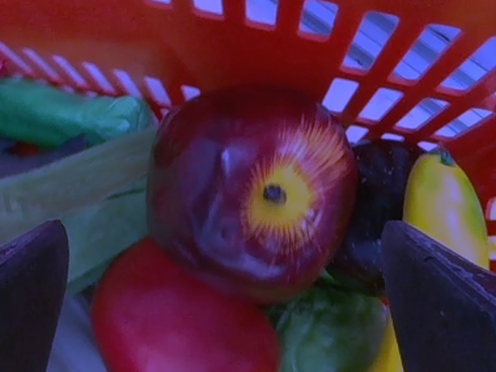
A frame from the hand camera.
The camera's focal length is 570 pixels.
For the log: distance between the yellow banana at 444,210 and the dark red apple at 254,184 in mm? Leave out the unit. 60
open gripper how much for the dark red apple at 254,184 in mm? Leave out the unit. 69
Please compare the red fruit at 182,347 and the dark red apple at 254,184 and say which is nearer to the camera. dark red apple
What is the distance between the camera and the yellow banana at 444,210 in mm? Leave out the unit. 178
